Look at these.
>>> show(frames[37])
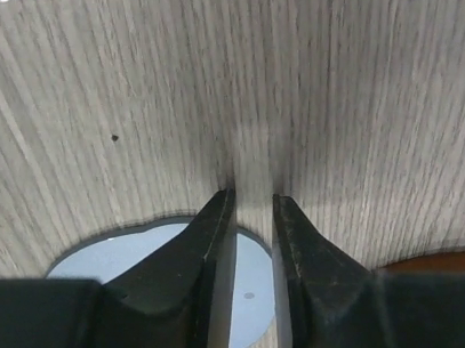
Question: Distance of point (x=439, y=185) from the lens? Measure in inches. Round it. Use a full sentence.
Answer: Point (x=439, y=185) has a depth from the camera of 6 inches.

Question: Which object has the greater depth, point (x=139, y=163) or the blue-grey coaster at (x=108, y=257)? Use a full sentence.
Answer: Between point (x=139, y=163) and the blue-grey coaster at (x=108, y=257), the more distant from the lens is the blue-grey coaster at (x=108, y=257).

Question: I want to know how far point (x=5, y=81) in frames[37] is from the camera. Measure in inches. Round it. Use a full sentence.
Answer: The depth at point (x=5, y=81) in frames[37] is 5 inches.

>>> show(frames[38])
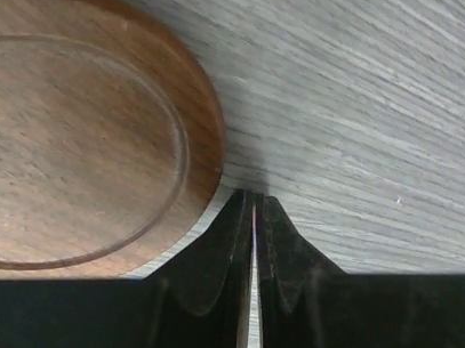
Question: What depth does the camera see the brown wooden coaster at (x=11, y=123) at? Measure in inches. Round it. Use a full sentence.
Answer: The z-distance from the camera to the brown wooden coaster at (x=11, y=123) is 4 inches.

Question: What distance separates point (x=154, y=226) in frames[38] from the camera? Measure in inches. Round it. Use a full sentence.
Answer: The distance from the camera to point (x=154, y=226) in frames[38] is 5 inches.

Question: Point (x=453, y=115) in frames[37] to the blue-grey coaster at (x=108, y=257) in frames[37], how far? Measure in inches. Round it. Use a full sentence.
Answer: A straight line from point (x=453, y=115) in frames[37] to the blue-grey coaster at (x=108, y=257) in frames[37] would be 5 inches long.

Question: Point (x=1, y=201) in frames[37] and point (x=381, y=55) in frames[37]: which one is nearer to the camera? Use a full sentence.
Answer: Measured from the camera, the closer of point (x=1, y=201) in frames[37] and point (x=381, y=55) in frames[37] is point (x=381, y=55) in frames[37].

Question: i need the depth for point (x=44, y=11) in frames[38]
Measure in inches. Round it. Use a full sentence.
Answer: Judging by eye, point (x=44, y=11) in frames[38] is 4 inches from the camera.

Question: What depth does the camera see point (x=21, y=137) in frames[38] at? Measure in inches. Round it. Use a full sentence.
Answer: The photo places point (x=21, y=137) in frames[38] at a depth of 4 inches.

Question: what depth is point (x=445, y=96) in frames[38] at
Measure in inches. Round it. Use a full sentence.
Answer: Measured from the camera, point (x=445, y=96) in frames[38] is 6 inches away.

